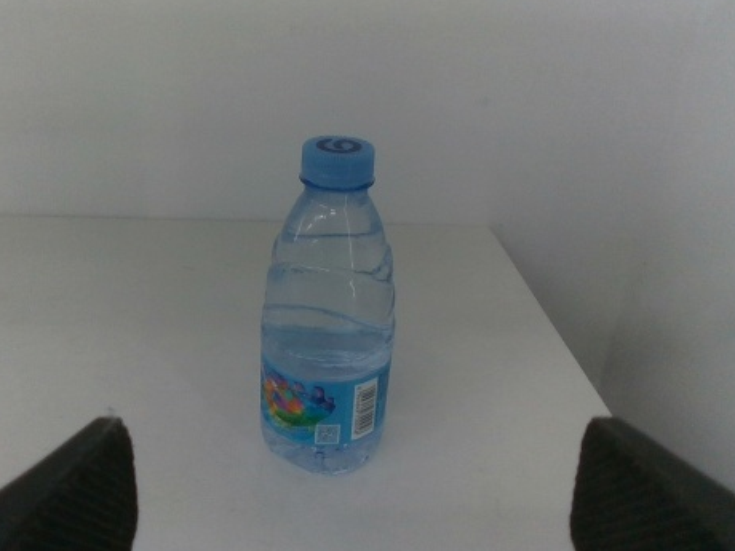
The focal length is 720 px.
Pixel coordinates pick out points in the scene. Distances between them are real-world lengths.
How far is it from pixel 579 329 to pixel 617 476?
648 mm

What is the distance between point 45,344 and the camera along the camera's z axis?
44.5cm

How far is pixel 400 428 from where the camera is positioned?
0.405 meters

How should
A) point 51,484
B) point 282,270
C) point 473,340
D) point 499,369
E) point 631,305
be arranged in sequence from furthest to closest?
point 631,305, point 473,340, point 499,369, point 282,270, point 51,484

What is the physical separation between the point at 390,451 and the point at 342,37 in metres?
0.334

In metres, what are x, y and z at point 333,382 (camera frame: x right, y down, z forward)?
(-0.016, 0.049, 0.332)

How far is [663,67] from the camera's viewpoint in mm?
612

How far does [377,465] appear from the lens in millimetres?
378

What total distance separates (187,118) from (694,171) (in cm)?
40.7

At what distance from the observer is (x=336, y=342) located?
0.330m

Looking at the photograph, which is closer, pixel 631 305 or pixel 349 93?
pixel 349 93

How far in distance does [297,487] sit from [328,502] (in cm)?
1.7

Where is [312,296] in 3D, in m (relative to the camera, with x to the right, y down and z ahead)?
(-0.025, 0.009, 0.325)

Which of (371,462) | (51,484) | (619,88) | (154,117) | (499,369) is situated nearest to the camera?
(51,484)

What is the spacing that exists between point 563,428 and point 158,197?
0.381 metres

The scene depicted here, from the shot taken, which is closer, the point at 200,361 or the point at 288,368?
the point at 288,368

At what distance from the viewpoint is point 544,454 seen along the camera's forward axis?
1.312ft

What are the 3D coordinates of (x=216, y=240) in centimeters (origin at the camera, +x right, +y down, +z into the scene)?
(-12.8, -3.0, 60.6)

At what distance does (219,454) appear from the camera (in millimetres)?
373

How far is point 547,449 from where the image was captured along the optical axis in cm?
40.3

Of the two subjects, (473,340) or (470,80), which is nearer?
(473,340)

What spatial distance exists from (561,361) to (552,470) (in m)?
0.111

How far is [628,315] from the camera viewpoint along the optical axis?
2.291 ft
